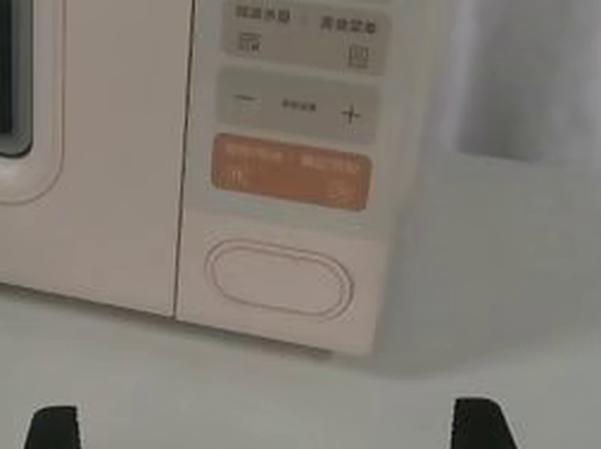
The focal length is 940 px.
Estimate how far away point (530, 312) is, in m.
0.433
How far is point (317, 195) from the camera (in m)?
0.349
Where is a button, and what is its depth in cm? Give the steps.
Pixel: (257, 274)
Edge pixels: (208, 265), (353, 292)
Size in pixels = sqrt((353 - 208)^2 + (292 - 265)^2) = 147 px
True size: about 5.7 cm
Distance = focal length * true size / size in pixels = 940 * 5.7 / 147 = 36.4 cm
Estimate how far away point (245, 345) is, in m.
0.393
